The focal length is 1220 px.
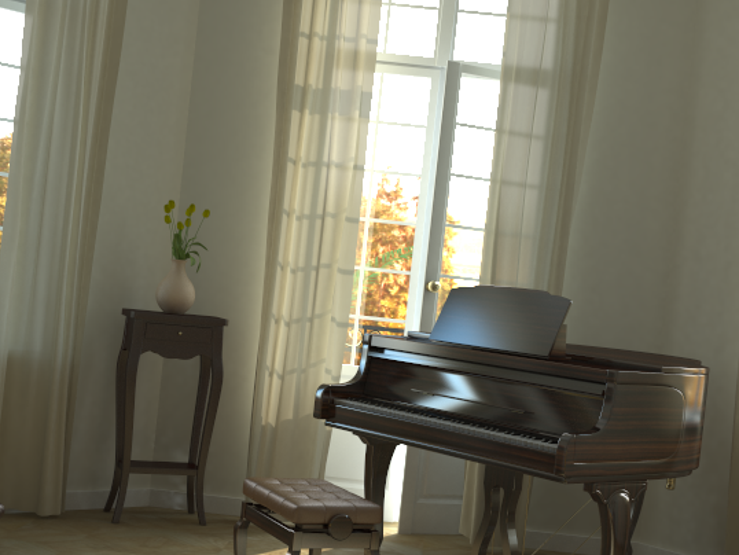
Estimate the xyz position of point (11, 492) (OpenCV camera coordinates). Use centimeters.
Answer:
(-185, 111, 637)

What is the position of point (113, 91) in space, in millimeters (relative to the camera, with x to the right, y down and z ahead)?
(-1339, -974, 6491)

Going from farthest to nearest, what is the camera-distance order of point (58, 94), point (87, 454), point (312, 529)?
point (87, 454), point (58, 94), point (312, 529)

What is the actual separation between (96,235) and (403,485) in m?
2.18

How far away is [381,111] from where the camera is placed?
7.25 metres

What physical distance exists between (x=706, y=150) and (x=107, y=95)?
3245 millimetres

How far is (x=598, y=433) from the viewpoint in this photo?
4.53 meters

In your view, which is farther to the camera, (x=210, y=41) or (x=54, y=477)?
(x=210, y=41)

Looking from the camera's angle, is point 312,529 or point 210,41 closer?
point 312,529

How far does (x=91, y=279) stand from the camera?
6688mm

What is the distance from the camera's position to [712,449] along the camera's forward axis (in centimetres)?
647

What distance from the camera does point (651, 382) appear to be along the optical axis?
4725mm

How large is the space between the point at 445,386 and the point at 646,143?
2.31m

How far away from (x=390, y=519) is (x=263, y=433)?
1.02 meters

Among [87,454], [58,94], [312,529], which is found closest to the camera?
[312,529]

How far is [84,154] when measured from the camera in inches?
252

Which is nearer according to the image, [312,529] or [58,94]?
[312,529]

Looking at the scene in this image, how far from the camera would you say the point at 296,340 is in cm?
677

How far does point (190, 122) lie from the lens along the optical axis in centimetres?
701

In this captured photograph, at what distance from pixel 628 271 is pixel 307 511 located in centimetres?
304

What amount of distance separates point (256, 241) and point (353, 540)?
9.10 ft

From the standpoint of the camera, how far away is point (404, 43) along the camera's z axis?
7.24 m

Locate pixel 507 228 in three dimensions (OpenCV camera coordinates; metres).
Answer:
(0.76, -0.27, 6.64)
